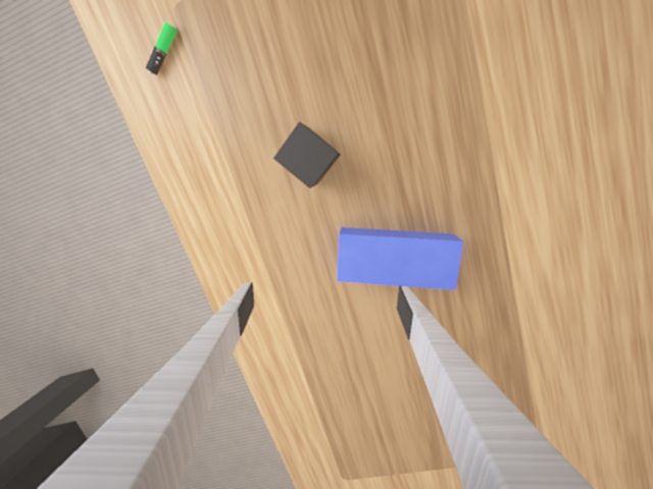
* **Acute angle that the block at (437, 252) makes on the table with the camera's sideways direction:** 2°
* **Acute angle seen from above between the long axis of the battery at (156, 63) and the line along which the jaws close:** 56°
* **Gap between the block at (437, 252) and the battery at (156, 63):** 22.1 centimetres
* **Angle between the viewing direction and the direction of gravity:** 17°
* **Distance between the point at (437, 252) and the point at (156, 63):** 30.3 centimetres
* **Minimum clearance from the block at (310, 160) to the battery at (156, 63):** 13.9 centimetres
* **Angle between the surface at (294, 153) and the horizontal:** 0°
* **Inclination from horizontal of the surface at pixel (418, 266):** 0°
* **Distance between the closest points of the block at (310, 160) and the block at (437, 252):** 4.8 centimetres
